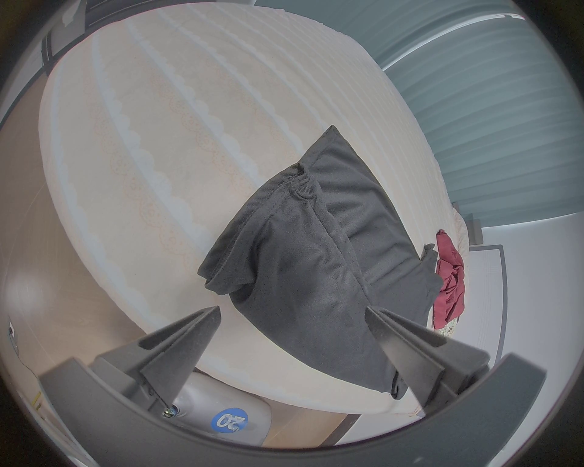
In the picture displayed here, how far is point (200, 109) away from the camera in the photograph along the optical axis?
12.4cm

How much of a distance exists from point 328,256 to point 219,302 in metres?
0.118

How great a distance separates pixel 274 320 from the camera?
0.139m

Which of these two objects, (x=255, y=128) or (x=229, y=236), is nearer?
(x=229, y=236)

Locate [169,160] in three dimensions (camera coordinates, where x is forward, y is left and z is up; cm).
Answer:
(11.0, 10.6, 6.4)

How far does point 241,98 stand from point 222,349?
0.267 m

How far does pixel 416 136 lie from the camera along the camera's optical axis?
59.3cm

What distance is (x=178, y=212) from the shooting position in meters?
0.112

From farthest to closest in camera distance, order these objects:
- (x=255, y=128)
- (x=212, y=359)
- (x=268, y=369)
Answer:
(x=255, y=128) > (x=268, y=369) > (x=212, y=359)

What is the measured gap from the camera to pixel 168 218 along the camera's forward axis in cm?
10.7

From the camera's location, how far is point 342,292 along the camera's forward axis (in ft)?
0.580

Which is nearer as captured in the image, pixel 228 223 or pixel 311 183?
pixel 228 223

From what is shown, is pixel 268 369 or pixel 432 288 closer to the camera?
pixel 268 369

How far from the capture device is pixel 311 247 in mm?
160

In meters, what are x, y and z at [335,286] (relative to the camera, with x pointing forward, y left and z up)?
(0.172, -0.050, -0.061)

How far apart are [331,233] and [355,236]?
0.053m

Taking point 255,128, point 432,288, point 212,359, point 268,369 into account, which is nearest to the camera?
point 212,359

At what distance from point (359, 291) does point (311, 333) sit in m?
0.085

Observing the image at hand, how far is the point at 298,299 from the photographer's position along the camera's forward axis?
15.0cm

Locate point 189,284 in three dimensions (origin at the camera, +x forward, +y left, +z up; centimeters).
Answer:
(11.1, 8.2, -4.1)

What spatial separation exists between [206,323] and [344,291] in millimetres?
154

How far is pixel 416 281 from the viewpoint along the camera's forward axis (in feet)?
1.050

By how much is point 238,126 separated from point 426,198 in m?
0.650
